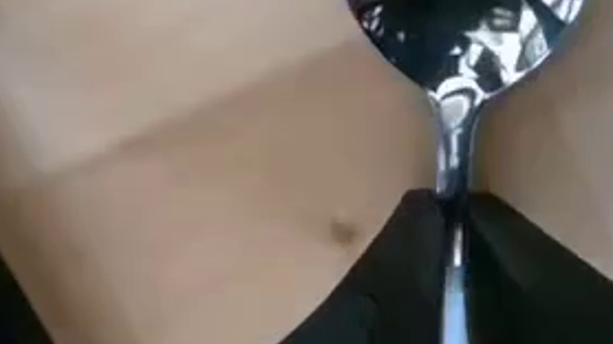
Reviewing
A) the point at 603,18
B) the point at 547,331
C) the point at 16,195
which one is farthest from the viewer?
the point at 16,195

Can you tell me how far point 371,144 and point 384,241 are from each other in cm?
3.3

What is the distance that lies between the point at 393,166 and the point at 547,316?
5.2 centimetres

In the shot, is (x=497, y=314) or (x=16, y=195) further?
(x=16, y=195)

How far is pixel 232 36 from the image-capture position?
11.9cm

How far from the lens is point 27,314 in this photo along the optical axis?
0.154 m

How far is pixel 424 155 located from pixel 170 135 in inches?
1.82

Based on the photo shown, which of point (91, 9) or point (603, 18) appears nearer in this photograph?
point (603, 18)

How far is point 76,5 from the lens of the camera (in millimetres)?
127

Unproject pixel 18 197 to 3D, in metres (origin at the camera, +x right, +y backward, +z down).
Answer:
(-0.056, -0.147, 0.004)

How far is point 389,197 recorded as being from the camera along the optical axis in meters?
0.118

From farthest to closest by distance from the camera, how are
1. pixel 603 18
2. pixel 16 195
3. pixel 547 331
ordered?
pixel 16 195 > pixel 603 18 > pixel 547 331

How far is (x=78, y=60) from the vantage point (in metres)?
0.131

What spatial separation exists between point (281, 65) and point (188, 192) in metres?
0.031

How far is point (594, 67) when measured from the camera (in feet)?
0.326

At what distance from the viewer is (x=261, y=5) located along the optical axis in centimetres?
11.5

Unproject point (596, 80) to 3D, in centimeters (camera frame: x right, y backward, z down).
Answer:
(4.2, -10.0, -1.3)

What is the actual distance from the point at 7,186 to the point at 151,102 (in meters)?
0.039

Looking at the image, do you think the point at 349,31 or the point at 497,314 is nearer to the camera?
the point at 497,314

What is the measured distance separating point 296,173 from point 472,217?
0.039m

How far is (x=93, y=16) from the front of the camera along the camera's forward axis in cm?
12.7

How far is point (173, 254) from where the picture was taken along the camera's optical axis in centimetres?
13.8

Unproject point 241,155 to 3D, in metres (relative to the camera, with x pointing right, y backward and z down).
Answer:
(-0.011, -0.126, -0.003)
